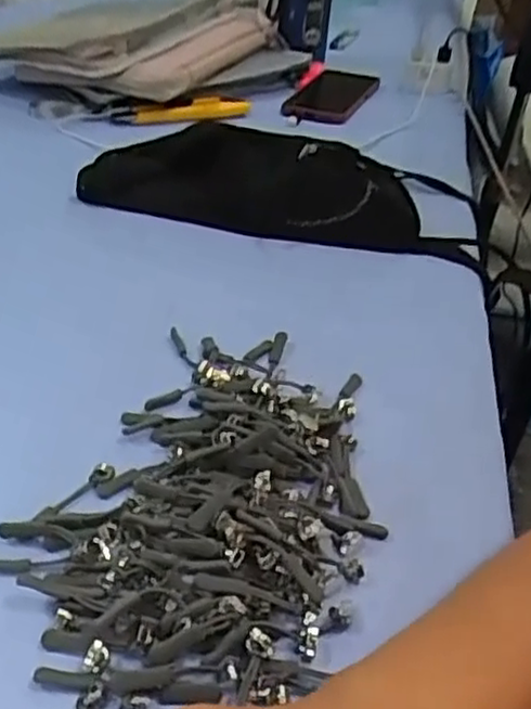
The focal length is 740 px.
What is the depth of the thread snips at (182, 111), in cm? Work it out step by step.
Opposite edges: (112, 117), (251, 106)
Actual size ≈ 16.1 cm
Apparent size = √((251 - 112)² + (117 - 106)²) = 139 px
Depth = focal length · actual size / apparent size = 740 · 16.1 / 139 = 85.7 cm
